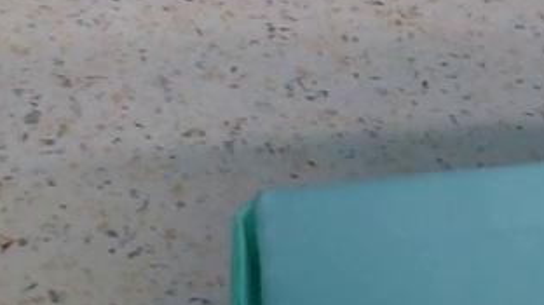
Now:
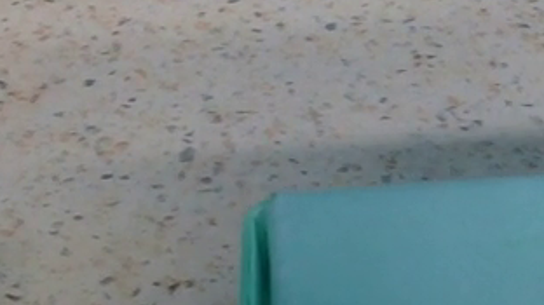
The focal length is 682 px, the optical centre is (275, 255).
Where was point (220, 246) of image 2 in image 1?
[59, 205]
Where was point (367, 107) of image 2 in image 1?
[217, 74]
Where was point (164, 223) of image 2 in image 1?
[4, 182]
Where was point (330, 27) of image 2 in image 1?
out of view
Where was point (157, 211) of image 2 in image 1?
out of view
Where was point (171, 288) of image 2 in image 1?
[6, 245]
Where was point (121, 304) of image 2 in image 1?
out of view
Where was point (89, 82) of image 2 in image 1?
out of view
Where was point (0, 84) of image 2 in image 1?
out of view
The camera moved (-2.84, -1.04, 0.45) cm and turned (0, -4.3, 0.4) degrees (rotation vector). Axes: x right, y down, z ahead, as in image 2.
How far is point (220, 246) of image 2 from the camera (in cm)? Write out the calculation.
Match in image 1: (59, 205)
Lens distortion: small
Corrected for the turn = (59, 205) rotated by (0, 4.3, -0.4) degrees = (114, 207)
Parallax in x = 114 - 220 = -106 px
Pixels from centre = 114 - 275 = -161 px
Depth = (focal length * move right - pixels from centre * move ahead) / parallax = (682 * (-2.84) - (-161) * 0.45) / (-106) = (-1936.88 - (-72.45)) / (-106) = -1864.43 / (-106) = 17.6 cm
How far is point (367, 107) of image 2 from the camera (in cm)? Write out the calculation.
Match in image 1: (217, 74)
Lens distortion: small
Corrected for the turn = (217, 74) rotated by (0, 4.3, -0.4) degrees = (267, 75)
Parallax in x = 267 - 367 = -100 px
Pixels from centre = 267 - 275 = -8 px
Depth = (focal length * move right - pixels from centre * move ahead) / parallax = (682 * (-2.84) - (-8) * 0.45) / (-100) = (-1936.88 - (-3.6)) / (-100) = -1933.28 / (-100) = 19.3 cm
